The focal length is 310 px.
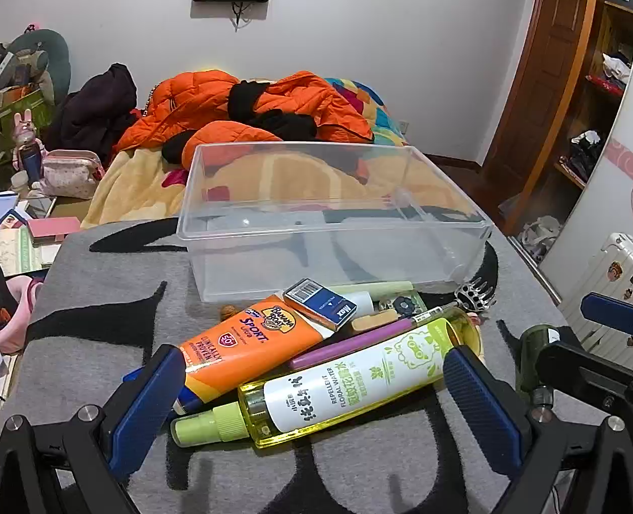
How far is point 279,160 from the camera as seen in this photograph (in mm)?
330

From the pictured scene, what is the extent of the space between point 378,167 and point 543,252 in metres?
1.447

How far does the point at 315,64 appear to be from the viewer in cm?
160.2

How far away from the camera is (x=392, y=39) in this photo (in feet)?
5.114

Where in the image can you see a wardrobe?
[607,100]

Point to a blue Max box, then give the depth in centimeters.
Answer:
[322,304], 21.8 centimeters

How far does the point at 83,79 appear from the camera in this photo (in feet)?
3.867

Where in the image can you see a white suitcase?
(617, 282)

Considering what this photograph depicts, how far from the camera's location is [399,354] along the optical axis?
18.8cm

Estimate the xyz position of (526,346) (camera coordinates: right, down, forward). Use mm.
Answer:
(190, 80, 225)

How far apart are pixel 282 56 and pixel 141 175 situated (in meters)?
1.337

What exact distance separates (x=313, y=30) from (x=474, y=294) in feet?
5.858

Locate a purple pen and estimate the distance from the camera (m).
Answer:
(350, 342), 0.202 m

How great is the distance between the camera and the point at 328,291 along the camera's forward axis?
9.09 inches

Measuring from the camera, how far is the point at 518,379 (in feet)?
0.717

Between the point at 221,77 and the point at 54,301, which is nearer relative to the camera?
the point at 54,301

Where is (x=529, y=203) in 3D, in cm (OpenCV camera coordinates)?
(111.1, -28.4, 132.5)

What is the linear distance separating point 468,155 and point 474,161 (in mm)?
90

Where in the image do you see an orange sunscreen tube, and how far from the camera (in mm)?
(239, 347), 182 mm

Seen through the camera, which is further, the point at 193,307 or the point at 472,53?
the point at 472,53

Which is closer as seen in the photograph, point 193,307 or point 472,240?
point 193,307

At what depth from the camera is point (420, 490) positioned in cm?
14.6

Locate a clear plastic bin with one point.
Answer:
(461,249)
